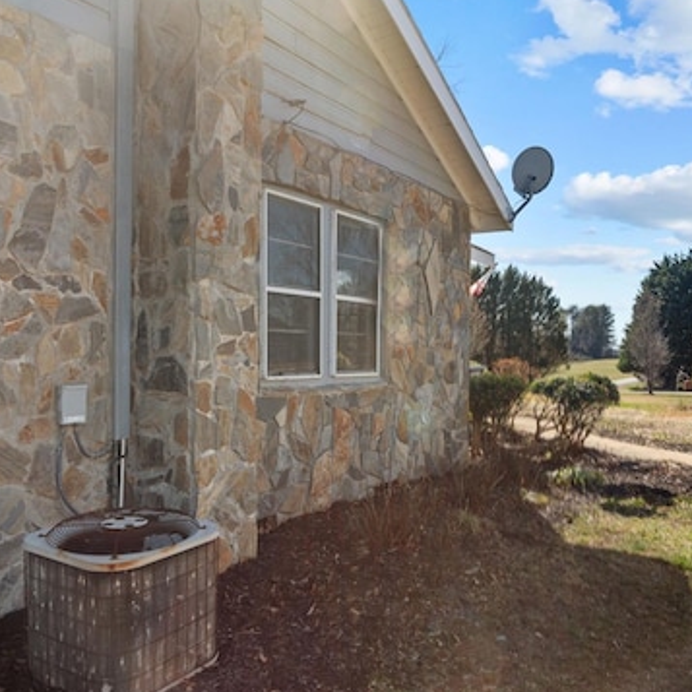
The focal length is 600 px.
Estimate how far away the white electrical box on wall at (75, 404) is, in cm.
352.3
